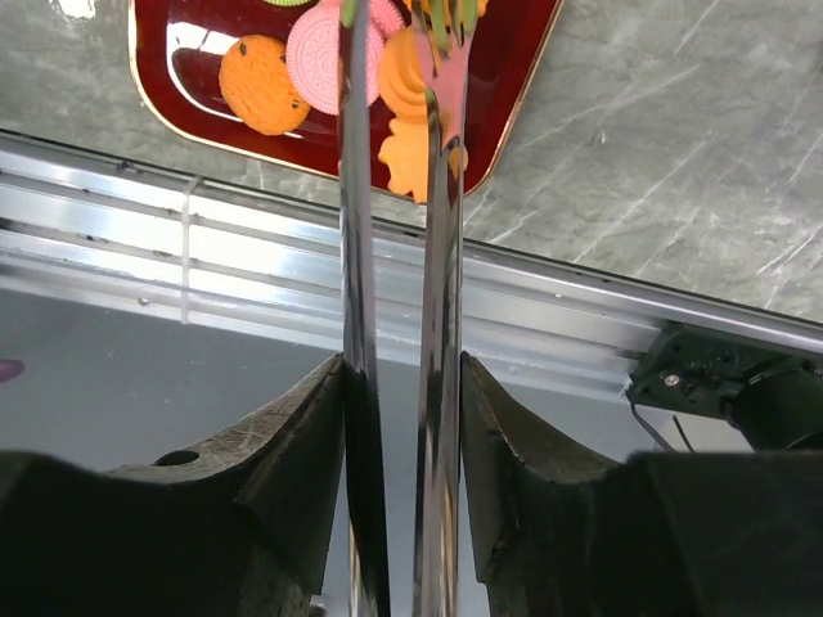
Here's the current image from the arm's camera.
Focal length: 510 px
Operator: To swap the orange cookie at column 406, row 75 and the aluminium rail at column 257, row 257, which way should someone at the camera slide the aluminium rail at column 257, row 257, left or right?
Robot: right
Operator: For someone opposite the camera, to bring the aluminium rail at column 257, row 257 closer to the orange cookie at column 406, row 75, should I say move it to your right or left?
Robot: left
